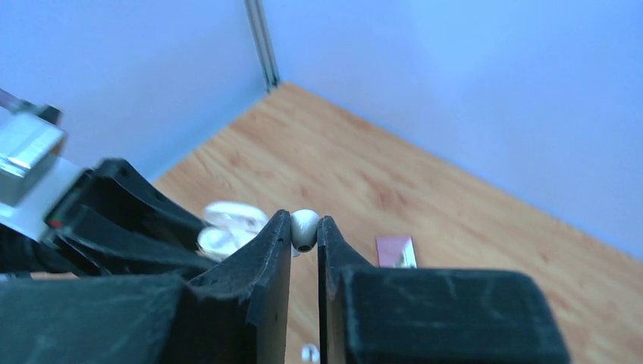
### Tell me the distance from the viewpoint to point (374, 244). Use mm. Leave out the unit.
578

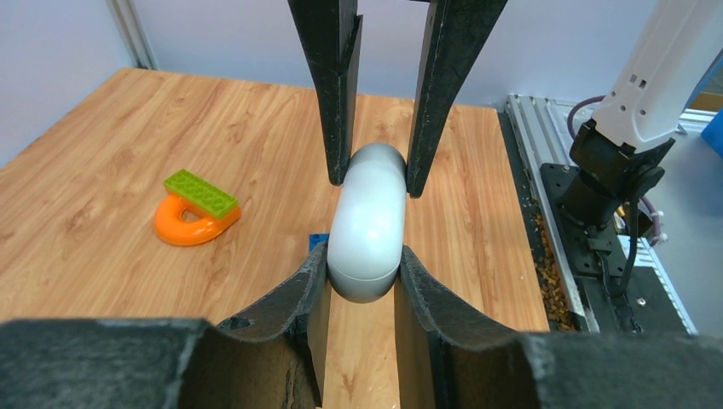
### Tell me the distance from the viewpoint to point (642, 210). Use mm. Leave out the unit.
513

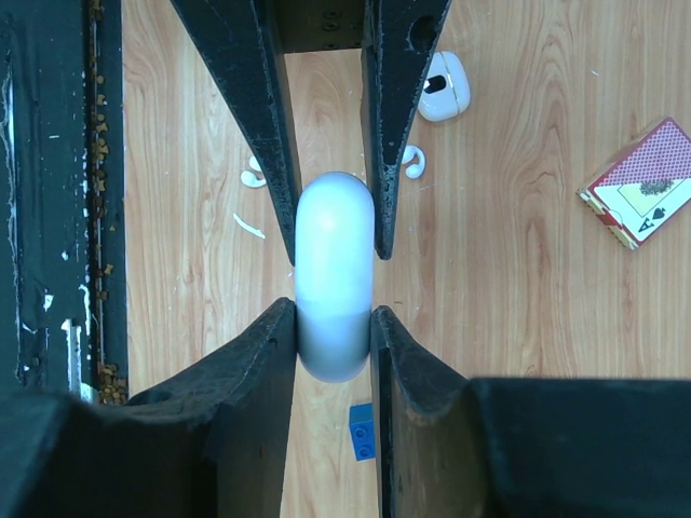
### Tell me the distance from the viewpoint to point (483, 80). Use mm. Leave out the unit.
395

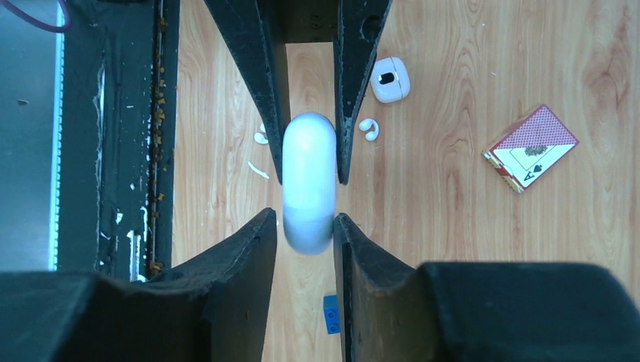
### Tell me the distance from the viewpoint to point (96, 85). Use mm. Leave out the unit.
421

